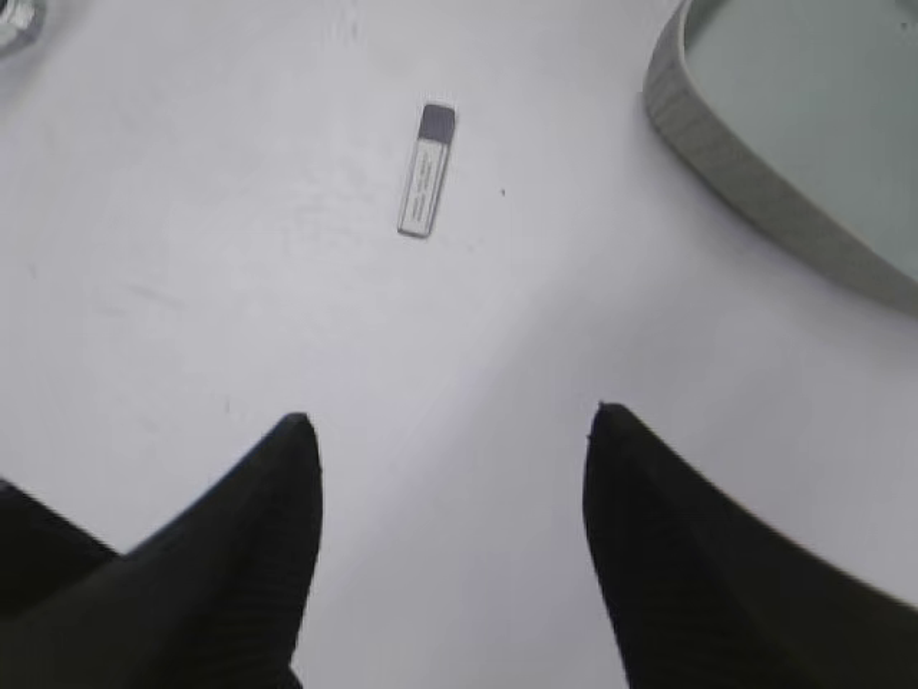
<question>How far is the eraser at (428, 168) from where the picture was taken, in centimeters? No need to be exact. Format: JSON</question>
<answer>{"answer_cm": 33}</answer>
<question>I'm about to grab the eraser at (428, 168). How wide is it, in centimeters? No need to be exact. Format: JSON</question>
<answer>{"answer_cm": 2}</answer>
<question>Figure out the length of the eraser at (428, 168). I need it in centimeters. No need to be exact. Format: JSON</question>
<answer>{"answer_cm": 6}</answer>
